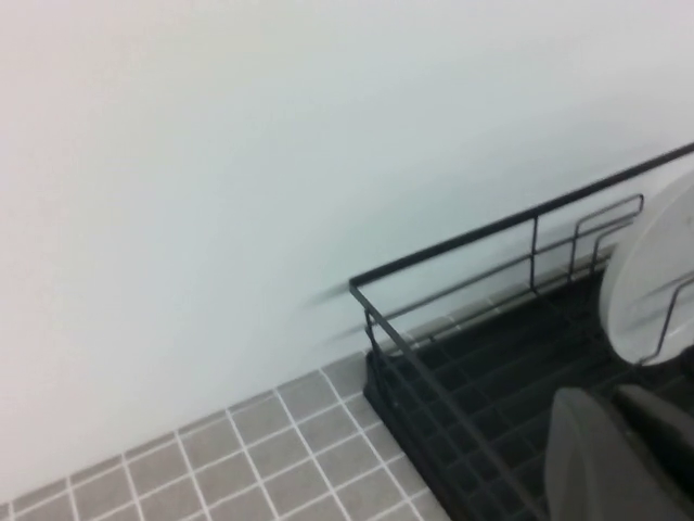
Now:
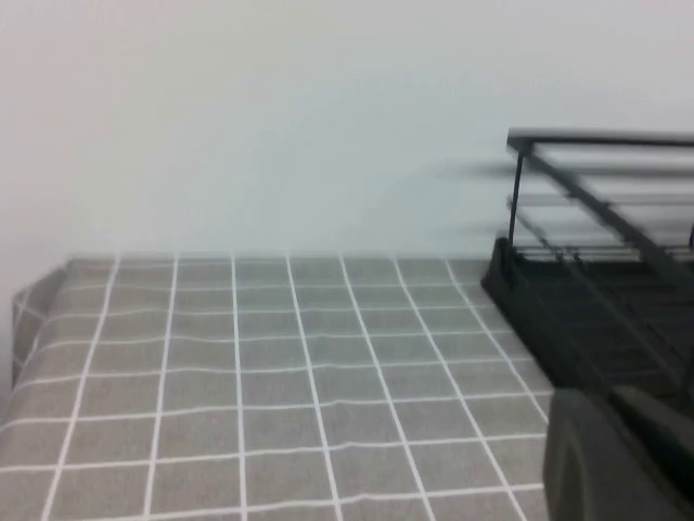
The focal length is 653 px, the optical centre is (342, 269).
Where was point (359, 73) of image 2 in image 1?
[186, 276]
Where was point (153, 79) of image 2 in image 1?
out of view
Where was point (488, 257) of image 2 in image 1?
[362, 352]
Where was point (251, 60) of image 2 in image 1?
[71, 310]
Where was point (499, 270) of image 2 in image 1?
[376, 389]
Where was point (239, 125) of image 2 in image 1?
[82, 361]
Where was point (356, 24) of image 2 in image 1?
[166, 243]
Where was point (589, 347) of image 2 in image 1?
[472, 457]
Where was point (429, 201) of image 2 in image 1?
[293, 336]
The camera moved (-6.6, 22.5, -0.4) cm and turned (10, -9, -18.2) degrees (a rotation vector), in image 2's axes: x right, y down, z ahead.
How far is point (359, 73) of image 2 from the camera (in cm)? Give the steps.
In image 1: (186, 276)
Lens distortion: small
Without the rotation = (186, 276) rotated by (-10, 9, 18.2) degrees = (276, 355)
Shift in y = 355 - 73 = 282 px
Pixels from centre = 355 - 269 = 86 px
Depth = (focal length * move down - pixels from centre * move ahead) / shift = (653 * 22.5 - 86 * (-0.4)) / 282 = (14692.5 - (-34.4)) / 282 = 14726.9 / 282 = 52.2 cm
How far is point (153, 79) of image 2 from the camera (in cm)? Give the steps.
In image 1: out of view, so can't triangulate
Depth: about 50.7 cm
